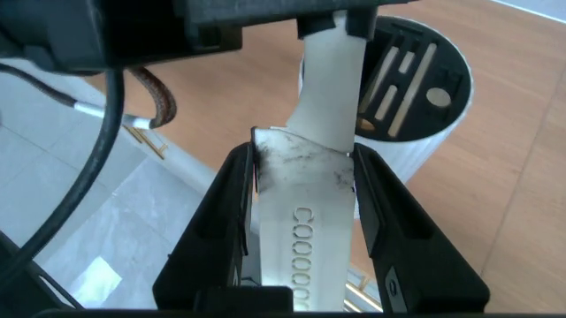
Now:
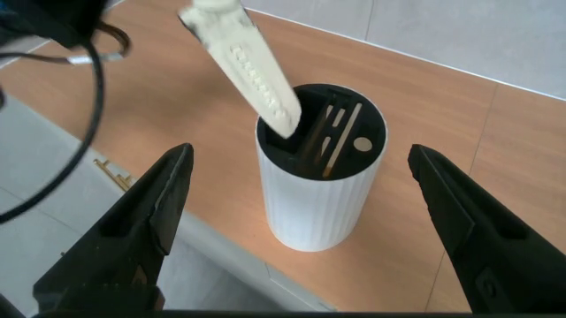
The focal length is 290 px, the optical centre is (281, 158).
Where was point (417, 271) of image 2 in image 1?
[468, 247]
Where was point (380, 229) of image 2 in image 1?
[427, 197]
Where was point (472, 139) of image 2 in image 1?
[541, 97]
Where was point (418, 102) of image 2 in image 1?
[477, 52]
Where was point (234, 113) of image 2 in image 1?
[259, 58]
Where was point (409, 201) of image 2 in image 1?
[462, 168]
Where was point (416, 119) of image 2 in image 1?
[473, 72]
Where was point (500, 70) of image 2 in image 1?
out of view
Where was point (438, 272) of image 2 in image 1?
[492, 249]
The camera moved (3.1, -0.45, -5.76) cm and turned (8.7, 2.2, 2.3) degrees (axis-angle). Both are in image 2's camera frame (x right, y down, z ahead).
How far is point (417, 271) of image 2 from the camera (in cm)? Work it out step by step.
In image 1: (468, 247)
Lens distortion: small
With the camera's turn undone = (468, 247) rotated by (-8.7, -2.2, -2.3) degrees = (467, 287)
Shift in x = 467 - 417 = 50 px
Pixels from centre = 467 - 281 = 186 px
Depth = (focal length * move right - pixels from centre * move ahead) / shift = (290 * 3.1 - 186 * (-5.76)) / 50 = (899 - (-1071.36)) / 50 = 1970.36 / 50 = 39.4 cm
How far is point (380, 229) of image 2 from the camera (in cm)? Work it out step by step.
In image 1: (427, 197)
Lens distortion: small
With the camera's turn undone = (427, 197) rotated by (-8.7, -2.2, -2.3) degrees = (420, 236)
Shift in x = 420 - 380 = 40 px
Pixels from centre = 420 - 281 = 139 px
Depth = (focal length * move right - pixels from centre * move ahead) / shift = (290 * 3.1 - 139 * (-5.76)) / 40 = (899 - (-800.64)) / 40 = 1699.64 / 40 = 42.5 cm
